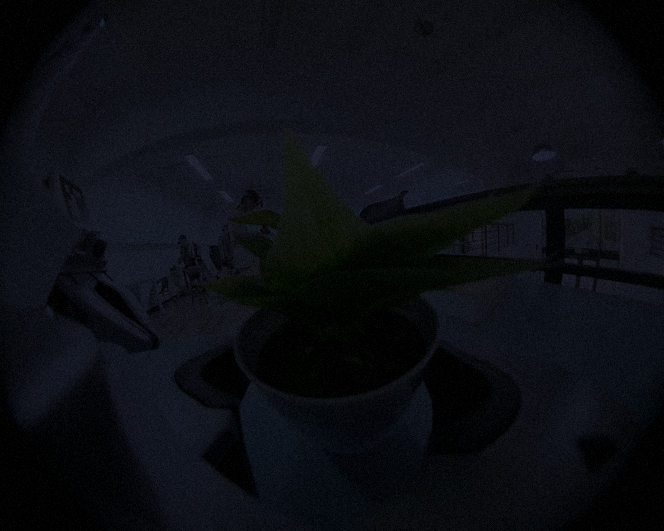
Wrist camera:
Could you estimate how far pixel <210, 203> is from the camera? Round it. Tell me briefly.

I'd say 5.0 meters.

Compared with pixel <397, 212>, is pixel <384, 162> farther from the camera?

Yes.

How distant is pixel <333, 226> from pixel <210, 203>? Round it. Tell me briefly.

~7.4 meters

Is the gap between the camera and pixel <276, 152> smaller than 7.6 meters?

Yes.

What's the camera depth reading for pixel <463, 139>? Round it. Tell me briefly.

2.3 meters or so.

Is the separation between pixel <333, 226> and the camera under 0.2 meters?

Yes.

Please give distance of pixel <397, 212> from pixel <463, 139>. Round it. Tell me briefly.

roughly 3.9 meters

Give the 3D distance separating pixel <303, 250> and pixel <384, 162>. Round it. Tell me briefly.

Roughly 5.6 meters.

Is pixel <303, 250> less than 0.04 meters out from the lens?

No.

